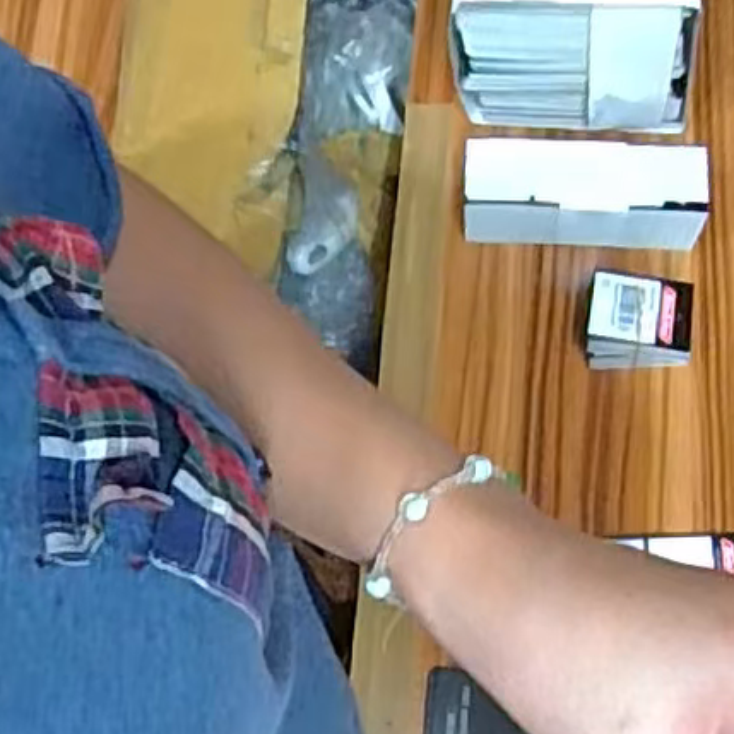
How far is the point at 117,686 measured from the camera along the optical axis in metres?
0.202

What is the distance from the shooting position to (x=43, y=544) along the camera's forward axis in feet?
0.627

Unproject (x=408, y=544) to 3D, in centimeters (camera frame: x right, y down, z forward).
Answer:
(1.1, 4.6, 27.3)

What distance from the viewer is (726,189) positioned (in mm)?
570

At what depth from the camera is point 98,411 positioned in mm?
206

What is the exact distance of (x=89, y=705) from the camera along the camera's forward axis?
0.198 meters

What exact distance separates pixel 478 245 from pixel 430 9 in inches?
8.14

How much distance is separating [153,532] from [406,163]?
0.423 meters

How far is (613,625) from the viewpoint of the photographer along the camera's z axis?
24.6 cm

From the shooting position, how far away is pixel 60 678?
0.194 m

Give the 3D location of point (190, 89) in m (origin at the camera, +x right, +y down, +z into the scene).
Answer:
(-0.095, -0.152, 0.614)

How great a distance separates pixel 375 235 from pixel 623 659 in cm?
49.2

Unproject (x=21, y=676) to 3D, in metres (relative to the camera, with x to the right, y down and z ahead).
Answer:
(-0.059, 0.054, 0.189)

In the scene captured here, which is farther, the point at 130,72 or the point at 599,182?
the point at 130,72

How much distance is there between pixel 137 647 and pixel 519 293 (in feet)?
1.313

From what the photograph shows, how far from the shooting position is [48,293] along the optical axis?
0.726ft

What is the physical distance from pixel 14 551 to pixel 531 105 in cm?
45.0

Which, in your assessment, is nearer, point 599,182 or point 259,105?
point 599,182

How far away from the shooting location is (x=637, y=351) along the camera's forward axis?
0.512 metres

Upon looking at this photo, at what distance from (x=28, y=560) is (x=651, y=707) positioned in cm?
14.1
